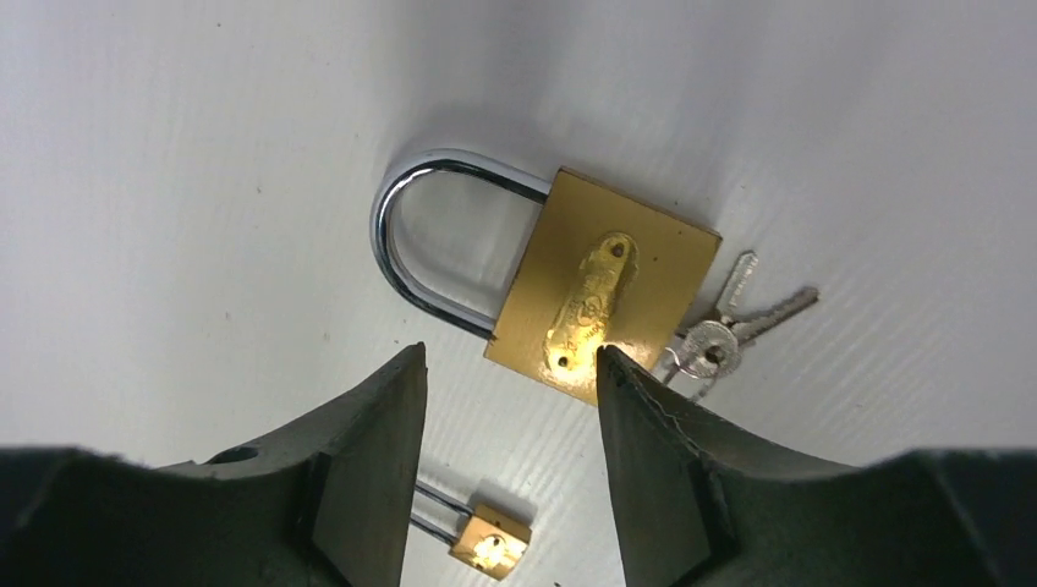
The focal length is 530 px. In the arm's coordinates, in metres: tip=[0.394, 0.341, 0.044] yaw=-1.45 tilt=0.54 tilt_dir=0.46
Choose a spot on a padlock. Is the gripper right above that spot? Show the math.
Padlock: pixel (616, 259)
Where the gripper would land: (520, 331)
Offset right in the image ~ 0.027 m
Offset up in the image ~ 0.025 m
Image right, in the arm's axes = (cos(yaw), sin(yaw)) = (cos(-1.45), sin(-1.45)) = (0.121, -0.993)
Image up, in the arm's axes = (-sin(yaw), cos(yaw)) = (0.993, 0.121)
Move = offset right * image right + offset up * image up = 0.027 * (0.121, -0.993) + 0.025 * (0.993, 0.121) = (0.028, -0.024) m
New position = tip + move = (0.394, 0.341) + (0.028, -0.024) = (0.422, 0.317) m
Length of the move = sqrt(0.028**2 + (-0.024)**2) = 0.037 m
Lined up (within 0.02 m)? 0.037 >= 0.02, so no
